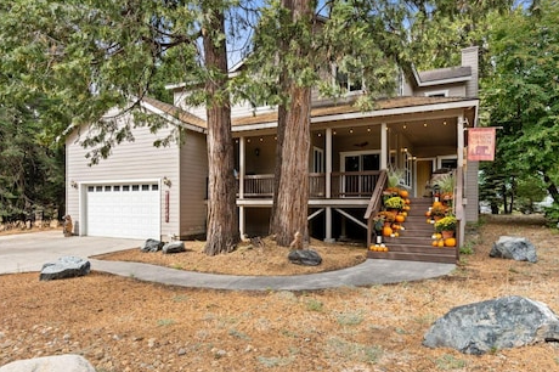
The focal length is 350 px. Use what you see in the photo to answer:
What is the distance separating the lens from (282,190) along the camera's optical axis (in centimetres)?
865

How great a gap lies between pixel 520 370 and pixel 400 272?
3.81 metres

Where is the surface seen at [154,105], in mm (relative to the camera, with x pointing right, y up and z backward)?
(-4479, 2915, -12834)

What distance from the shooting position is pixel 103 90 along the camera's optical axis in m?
6.26

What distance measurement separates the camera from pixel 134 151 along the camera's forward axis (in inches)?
517

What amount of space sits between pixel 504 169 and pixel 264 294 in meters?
13.1

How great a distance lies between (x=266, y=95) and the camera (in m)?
6.65

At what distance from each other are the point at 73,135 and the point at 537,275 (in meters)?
15.8

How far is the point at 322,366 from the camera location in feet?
9.73

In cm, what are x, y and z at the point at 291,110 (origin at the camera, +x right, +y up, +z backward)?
(30, 185, -845)

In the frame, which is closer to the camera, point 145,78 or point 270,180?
point 145,78

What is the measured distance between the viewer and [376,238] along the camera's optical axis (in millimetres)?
8685

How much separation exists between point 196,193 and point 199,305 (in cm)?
846

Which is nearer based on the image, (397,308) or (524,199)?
(397,308)

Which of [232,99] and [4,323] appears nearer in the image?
[4,323]

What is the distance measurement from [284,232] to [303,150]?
210 cm

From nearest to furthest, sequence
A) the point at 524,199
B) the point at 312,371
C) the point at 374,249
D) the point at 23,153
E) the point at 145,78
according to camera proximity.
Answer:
the point at 312,371 → the point at 145,78 → the point at 374,249 → the point at 23,153 → the point at 524,199

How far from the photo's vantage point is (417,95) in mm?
15375

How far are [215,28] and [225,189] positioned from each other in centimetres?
370

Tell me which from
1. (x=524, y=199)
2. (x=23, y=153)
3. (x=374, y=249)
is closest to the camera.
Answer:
(x=374, y=249)

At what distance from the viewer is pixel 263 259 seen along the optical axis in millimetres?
7663

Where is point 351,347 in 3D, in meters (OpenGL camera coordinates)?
(0.72, -1.59, -3.35)

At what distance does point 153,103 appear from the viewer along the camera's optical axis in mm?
12877
